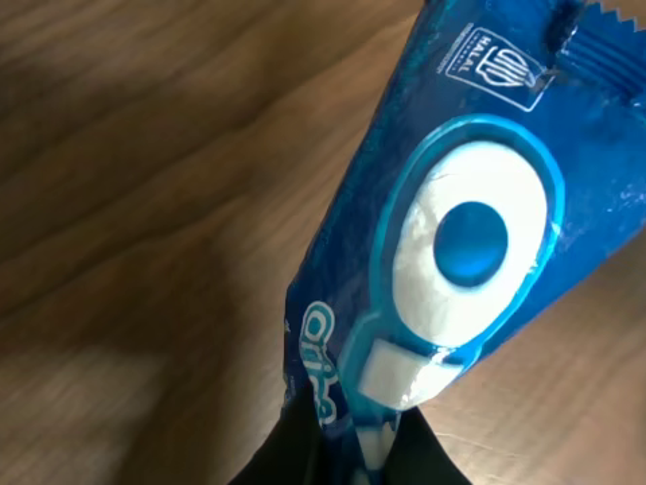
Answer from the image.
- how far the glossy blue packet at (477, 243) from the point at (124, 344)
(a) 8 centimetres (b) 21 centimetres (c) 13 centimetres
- (c)
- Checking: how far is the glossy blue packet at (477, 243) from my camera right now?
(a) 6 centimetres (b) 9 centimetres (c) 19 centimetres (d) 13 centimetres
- (a)
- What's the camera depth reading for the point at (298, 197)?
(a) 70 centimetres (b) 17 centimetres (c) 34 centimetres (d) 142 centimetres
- (b)
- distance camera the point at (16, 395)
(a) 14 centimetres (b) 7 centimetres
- (a)
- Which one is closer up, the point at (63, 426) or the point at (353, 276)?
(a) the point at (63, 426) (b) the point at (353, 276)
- (b)
